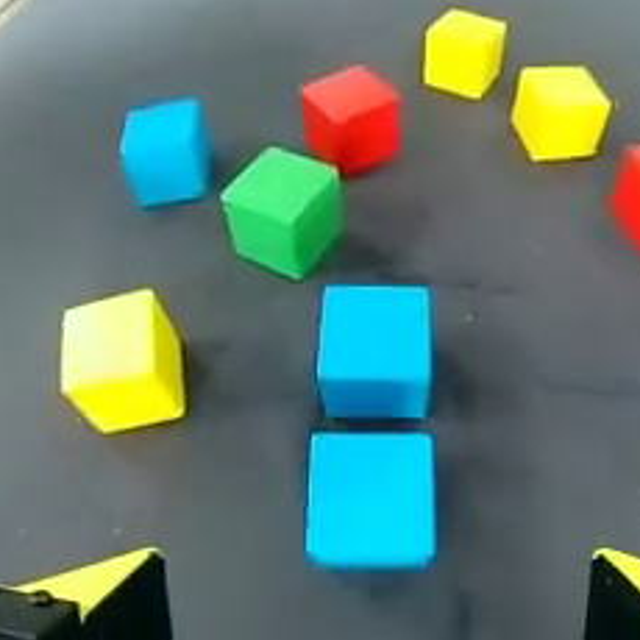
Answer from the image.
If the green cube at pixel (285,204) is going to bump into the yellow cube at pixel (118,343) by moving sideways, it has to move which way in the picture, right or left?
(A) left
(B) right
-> (A) left
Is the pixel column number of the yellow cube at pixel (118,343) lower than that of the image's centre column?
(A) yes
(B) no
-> (A) yes
